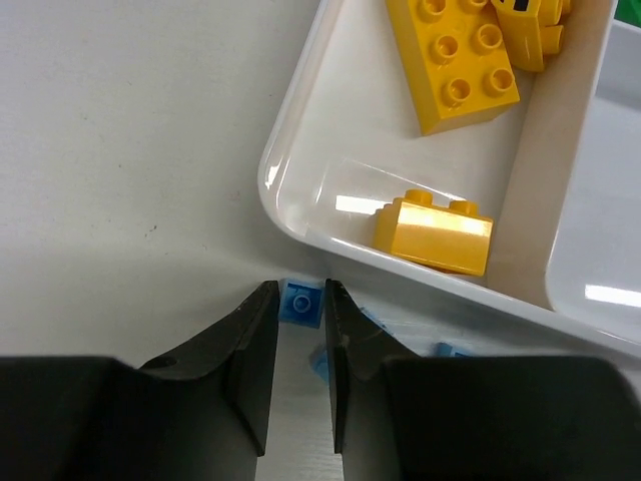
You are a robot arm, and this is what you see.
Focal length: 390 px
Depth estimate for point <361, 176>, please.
15.6 cm.
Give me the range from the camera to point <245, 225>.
15.4 cm.
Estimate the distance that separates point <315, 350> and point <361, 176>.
7.1 cm.
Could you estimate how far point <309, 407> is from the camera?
15.3 cm.
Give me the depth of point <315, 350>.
15.4 cm.
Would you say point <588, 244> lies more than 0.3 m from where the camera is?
No.
